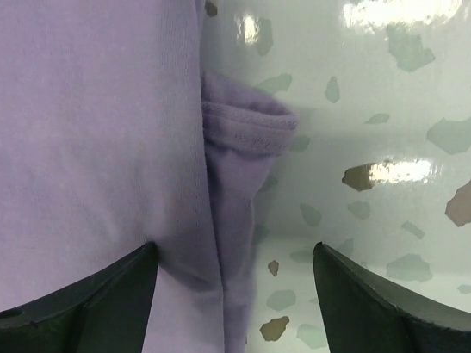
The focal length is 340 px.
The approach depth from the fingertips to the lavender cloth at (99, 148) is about 2.3 centimetres.
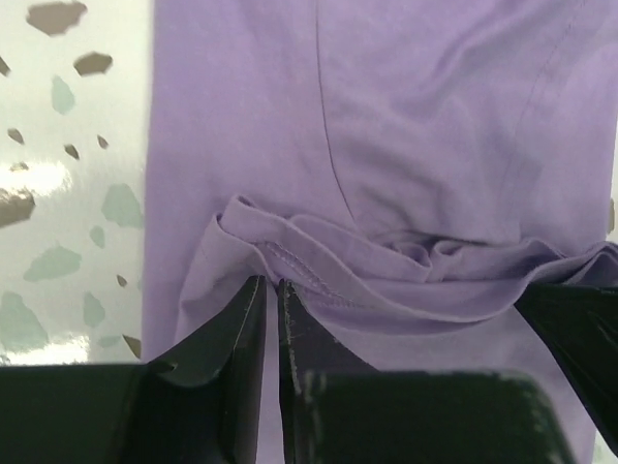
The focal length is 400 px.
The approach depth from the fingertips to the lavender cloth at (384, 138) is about 6.3 centimetres.
